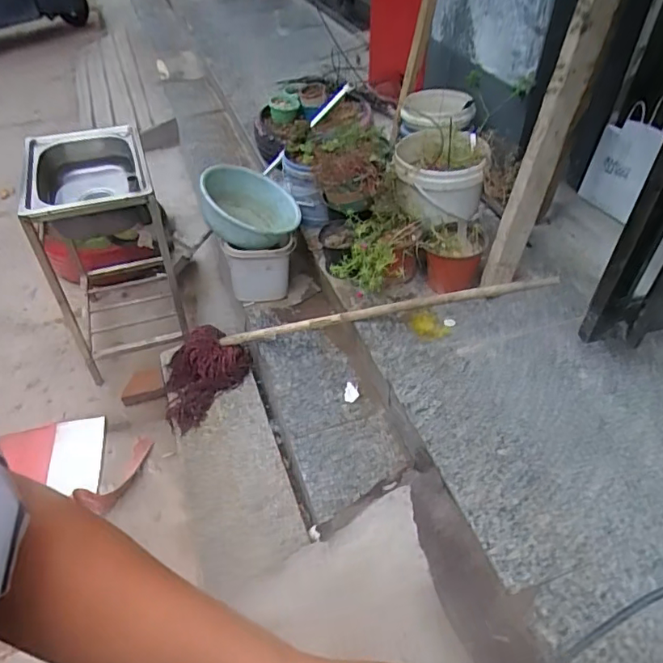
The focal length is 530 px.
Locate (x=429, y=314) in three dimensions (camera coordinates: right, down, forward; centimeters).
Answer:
(29.1, -4.9, 157.1)

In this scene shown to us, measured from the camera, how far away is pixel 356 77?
219.5 cm

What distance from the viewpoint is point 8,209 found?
247.7 cm

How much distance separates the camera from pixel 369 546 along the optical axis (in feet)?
4.14

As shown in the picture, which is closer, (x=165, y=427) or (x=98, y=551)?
(x=98, y=551)

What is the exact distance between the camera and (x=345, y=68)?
216.4 centimetres

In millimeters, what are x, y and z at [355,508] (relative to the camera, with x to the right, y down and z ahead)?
(61, 450, 1350)

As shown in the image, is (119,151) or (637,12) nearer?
(637,12)

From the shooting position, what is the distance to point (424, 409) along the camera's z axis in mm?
1367

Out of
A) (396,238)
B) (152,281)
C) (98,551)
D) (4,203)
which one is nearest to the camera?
(98,551)

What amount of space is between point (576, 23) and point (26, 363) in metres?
1.99

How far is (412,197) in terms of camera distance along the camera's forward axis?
1541 mm

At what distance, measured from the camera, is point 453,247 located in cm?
156.1

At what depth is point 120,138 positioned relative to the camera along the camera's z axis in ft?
5.40

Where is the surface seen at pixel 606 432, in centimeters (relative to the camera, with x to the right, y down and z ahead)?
(66.5, 24.5, 128.1)

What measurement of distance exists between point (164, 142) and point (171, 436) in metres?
1.46

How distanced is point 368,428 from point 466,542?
45.7cm

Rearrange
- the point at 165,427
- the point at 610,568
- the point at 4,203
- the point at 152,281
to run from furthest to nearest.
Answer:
the point at 4,203
the point at 152,281
the point at 165,427
the point at 610,568

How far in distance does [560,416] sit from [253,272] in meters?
1.04

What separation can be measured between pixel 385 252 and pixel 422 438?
554mm

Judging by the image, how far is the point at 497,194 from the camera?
1534 millimetres

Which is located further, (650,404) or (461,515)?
(650,404)

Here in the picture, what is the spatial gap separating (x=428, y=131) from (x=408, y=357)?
2.135ft
